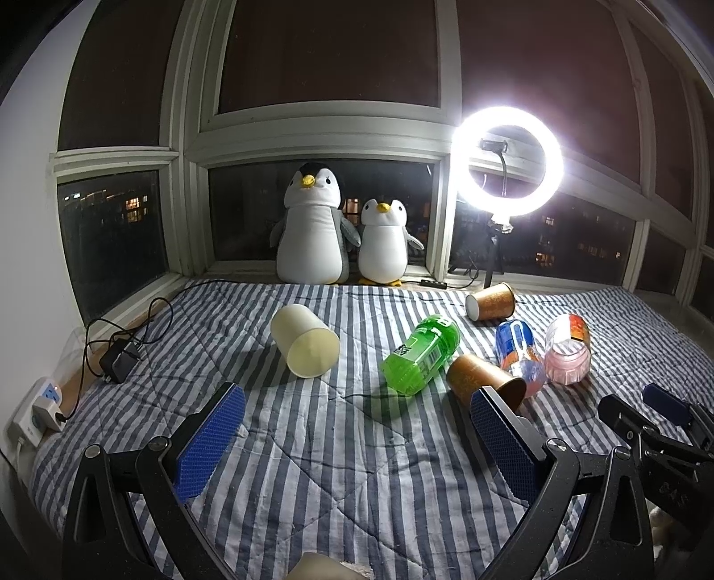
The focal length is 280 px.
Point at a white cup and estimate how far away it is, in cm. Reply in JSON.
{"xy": [308, 345], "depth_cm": 34.0}
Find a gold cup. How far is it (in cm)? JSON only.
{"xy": [491, 303], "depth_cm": 48.8}
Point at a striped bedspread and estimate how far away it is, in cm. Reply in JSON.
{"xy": [343, 468], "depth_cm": 23.5}
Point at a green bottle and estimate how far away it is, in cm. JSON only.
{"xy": [415, 363], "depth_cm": 31.1}
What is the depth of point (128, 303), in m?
0.49
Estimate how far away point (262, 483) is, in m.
0.21
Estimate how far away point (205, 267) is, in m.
0.76
